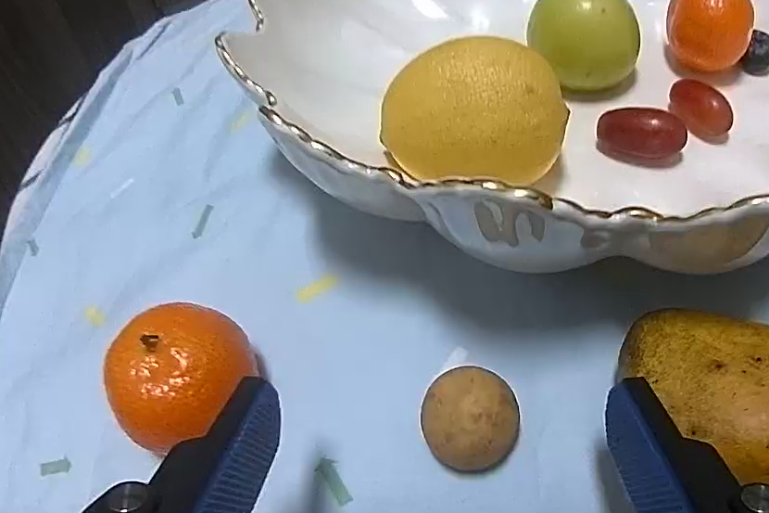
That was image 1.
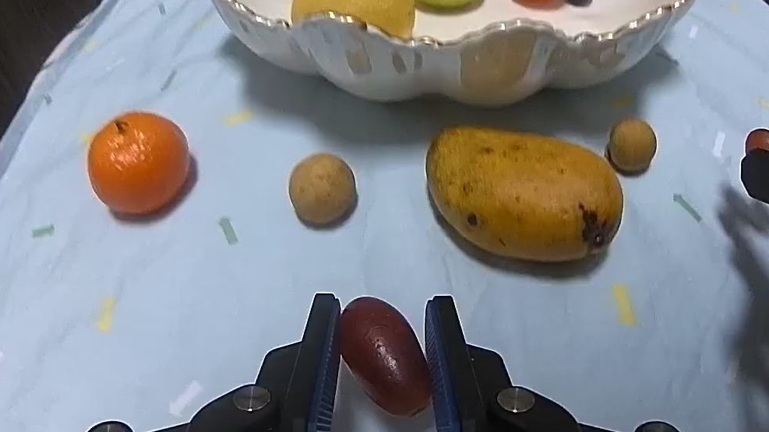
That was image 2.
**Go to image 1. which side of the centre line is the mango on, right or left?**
right

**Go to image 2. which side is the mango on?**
right

